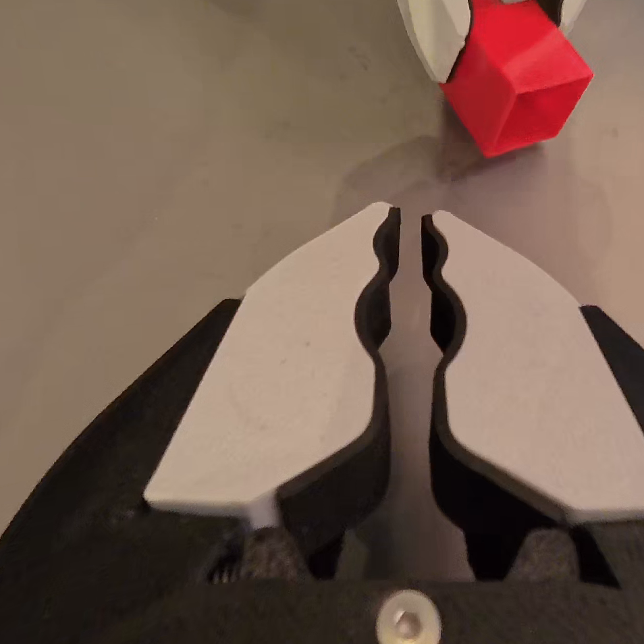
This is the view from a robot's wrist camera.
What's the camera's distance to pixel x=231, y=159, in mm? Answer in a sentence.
Measured from the camera, pixel x=231, y=159 is 199 mm away.

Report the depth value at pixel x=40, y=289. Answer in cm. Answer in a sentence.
The z-distance from the camera to pixel x=40, y=289 is 19.1 cm.

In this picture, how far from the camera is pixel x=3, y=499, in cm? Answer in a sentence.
In this image, the depth of pixel x=3, y=499 is roughly 17.2 cm.

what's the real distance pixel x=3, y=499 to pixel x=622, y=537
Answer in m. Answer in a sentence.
In the real scene, pixel x=3, y=499 and pixel x=622, y=537 are separated by 0.163 m, point to point.

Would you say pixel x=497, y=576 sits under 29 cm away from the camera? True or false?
True

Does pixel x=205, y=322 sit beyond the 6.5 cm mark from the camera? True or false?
True

